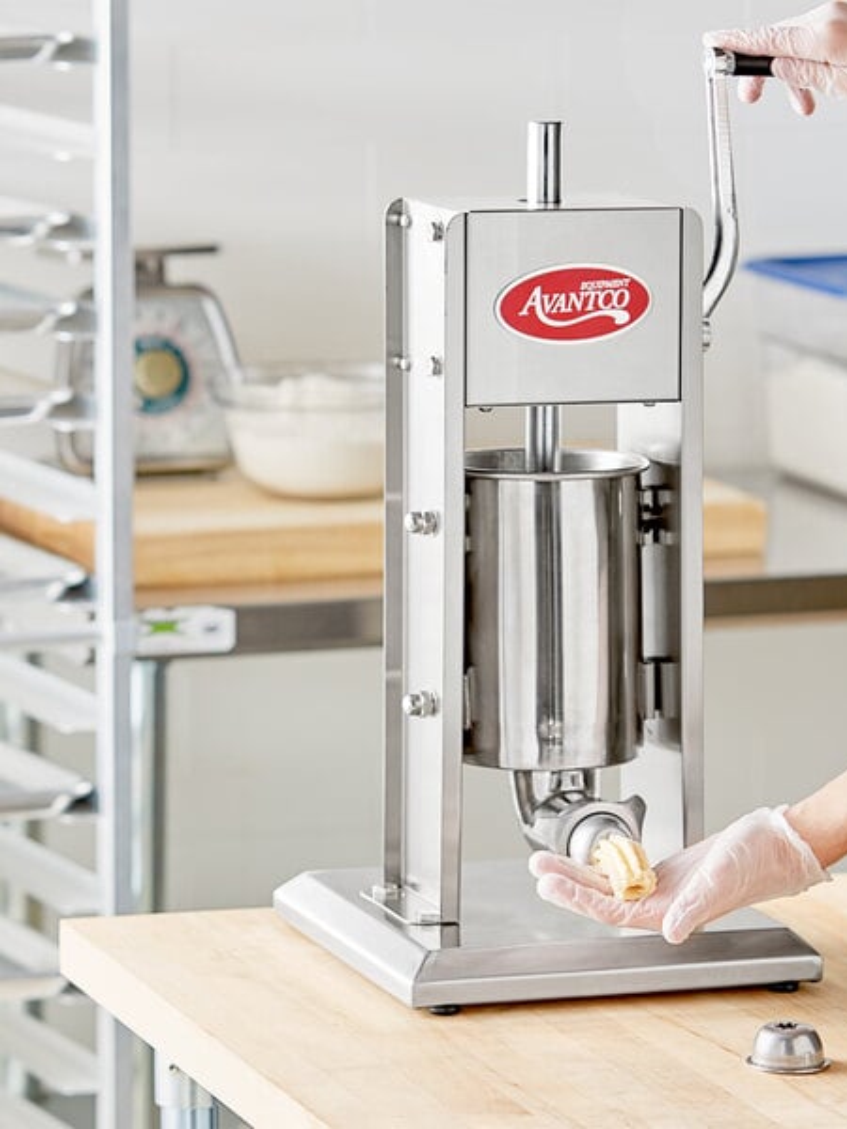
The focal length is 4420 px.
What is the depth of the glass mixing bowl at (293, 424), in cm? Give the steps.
Edge pixels: (226, 429), (384, 429)
Actual size ≈ 18.6 cm
Size in the image = 384 - 226 = 158 px
Distance = focal length · actual size / size in the image = 4420 · 18.6 / 158 = 520.3 cm
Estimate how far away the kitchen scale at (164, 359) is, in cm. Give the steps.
Edge pixels: (145, 248), (145, 473)
Actual size ≈ 26.6 cm
Size in the image = 473 - 248 = 225 px
Distance = focal length · actual size / size in the image = 4420 · 26.6 / 225 = 522.5 cm
